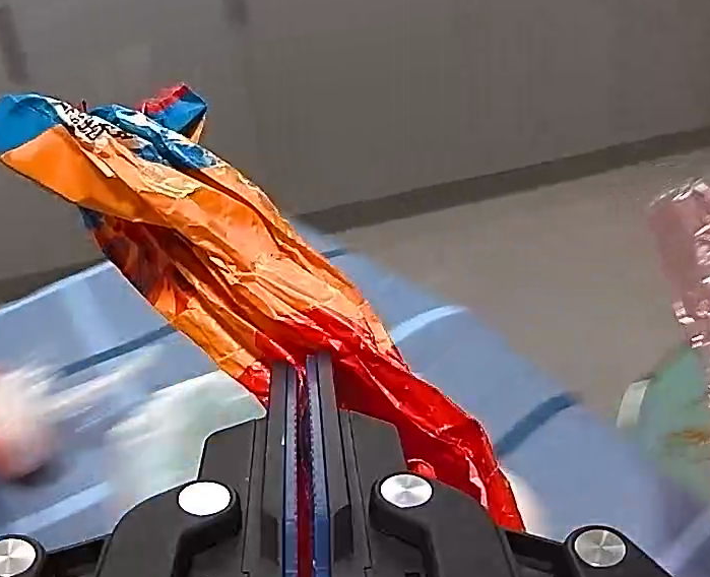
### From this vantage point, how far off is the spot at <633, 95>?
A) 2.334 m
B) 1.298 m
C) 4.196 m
B)

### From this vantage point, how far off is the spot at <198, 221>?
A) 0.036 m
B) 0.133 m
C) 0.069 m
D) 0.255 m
B)

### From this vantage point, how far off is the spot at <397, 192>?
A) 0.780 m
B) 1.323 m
B)

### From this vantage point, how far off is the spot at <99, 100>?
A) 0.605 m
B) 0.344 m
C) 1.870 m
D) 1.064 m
D)

